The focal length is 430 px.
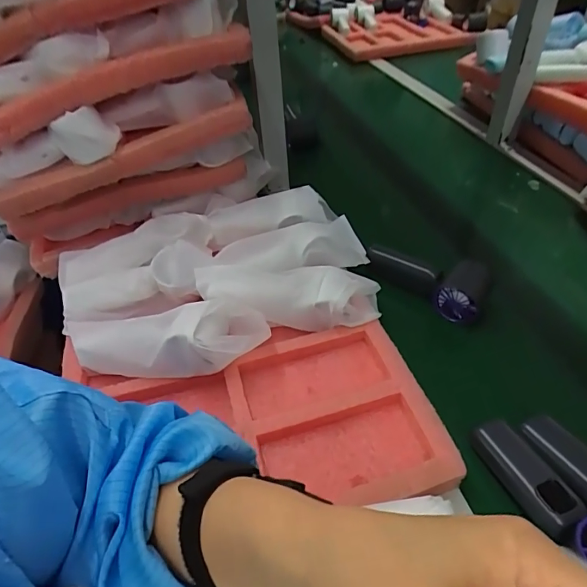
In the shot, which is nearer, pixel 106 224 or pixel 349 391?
pixel 349 391

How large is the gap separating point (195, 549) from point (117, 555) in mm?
45

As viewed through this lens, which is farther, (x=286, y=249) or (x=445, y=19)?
(x=445, y=19)

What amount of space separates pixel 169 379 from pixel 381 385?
21.0cm

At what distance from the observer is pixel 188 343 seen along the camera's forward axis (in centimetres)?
39.7

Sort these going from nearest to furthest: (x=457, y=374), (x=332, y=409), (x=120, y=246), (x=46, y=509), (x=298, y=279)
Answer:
(x=46, y=509)
(x=332, y=409)
(x=298, y=279)
(x=120, y=246)
(x=457, y=374)

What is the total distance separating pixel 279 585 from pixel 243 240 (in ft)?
1.277

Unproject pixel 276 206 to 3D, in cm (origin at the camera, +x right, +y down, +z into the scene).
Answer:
(-2.3, -11.7, 57.5)

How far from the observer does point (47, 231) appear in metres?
0.606

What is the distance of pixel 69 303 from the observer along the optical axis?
1.567ft

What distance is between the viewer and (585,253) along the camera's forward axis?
0.602 metres

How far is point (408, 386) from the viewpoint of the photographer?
40.6 cm

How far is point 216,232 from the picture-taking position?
57.4 centimetres

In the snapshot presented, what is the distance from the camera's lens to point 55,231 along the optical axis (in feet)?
1.998

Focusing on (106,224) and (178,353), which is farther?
(106,224)

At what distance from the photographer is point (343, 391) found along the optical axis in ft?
1.386

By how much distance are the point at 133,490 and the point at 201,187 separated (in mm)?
463

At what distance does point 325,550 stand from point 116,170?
0.479m

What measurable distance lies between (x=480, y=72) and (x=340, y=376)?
0.766 m

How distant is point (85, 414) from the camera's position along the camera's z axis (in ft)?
0.837

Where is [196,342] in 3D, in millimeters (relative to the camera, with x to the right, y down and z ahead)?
(-90, 45, 399)

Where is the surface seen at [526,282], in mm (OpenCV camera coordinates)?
(300, -14, 553)

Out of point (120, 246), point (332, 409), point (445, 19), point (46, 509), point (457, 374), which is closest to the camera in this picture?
point (46, 509)
